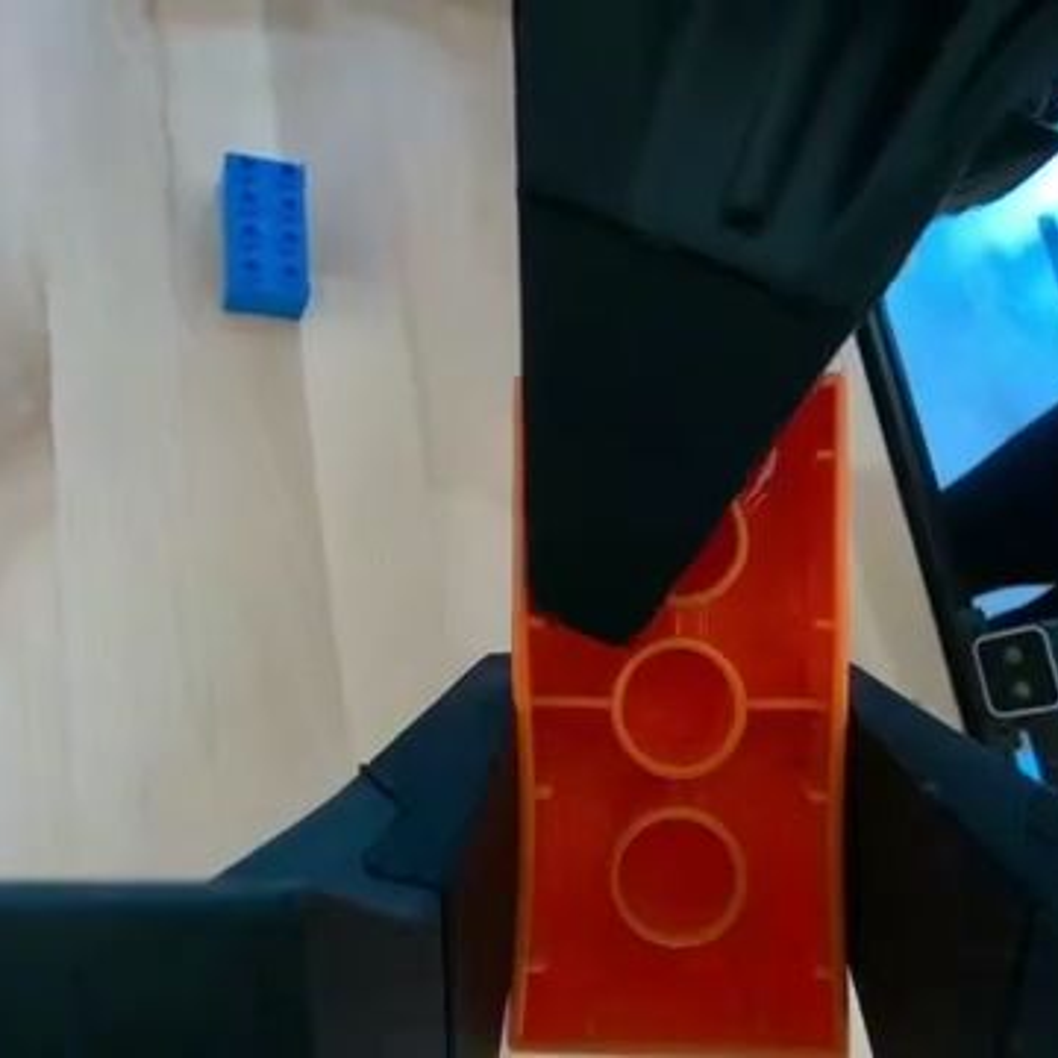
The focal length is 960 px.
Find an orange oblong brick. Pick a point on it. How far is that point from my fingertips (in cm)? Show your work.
Where the fingertips would meet: at (679, 705), depth ~ 11.0 cm
Orange oblong brick: at (683, 724), depth ~ 9.2 cm
Forward = object depth - fingertip depth = 9.2 - 11.0 = -1.8 cm
Right of the fingertips ~ -0.1 cm
Down from the fingertips ~ -0.1 cm
Total distance = sqrt(forward**2 + right**2 + down**2) = sqrt((-1.8)**2 + (-0.1)**2 + (-0.1)**2) = 1.8 cm
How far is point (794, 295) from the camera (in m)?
0.076
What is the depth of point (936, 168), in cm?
7.2
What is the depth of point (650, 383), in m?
0.082
